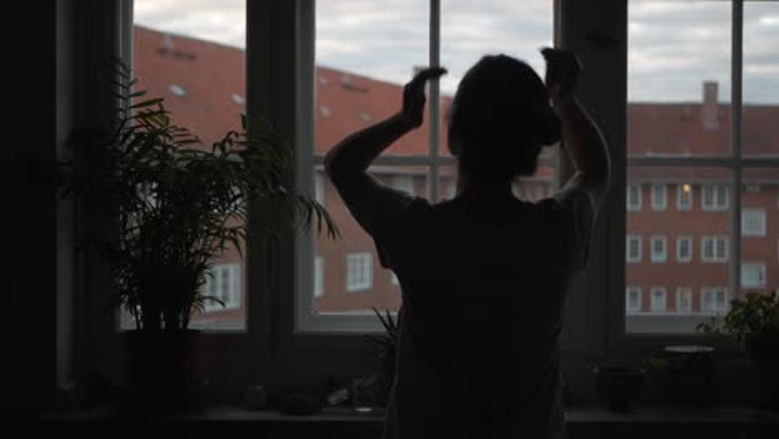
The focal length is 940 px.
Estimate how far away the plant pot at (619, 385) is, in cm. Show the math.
Edges: (595, 380), (643, 380)
Real span ~ 12.7 cm
Span in the image = 643 - 595 = 48 px
Depth = focal length * real span / span in the image = 940 * 12.7 / 48 = 248.7 cm
